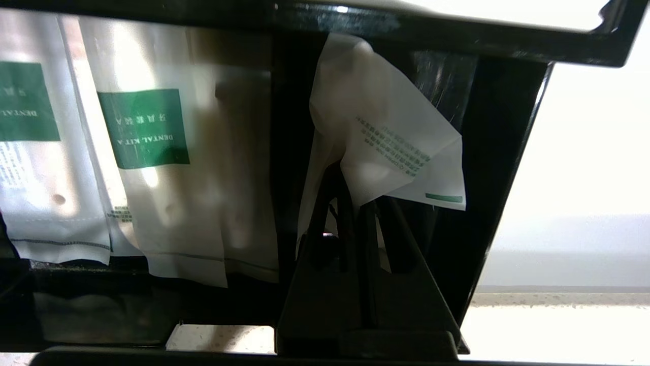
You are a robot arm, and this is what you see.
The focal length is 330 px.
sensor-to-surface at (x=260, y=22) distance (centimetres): 7.6
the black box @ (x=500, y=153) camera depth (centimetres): 12.0
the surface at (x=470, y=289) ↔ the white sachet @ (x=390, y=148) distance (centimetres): 7.8
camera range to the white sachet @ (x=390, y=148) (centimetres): 10.2
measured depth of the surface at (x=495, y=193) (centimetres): 12.3
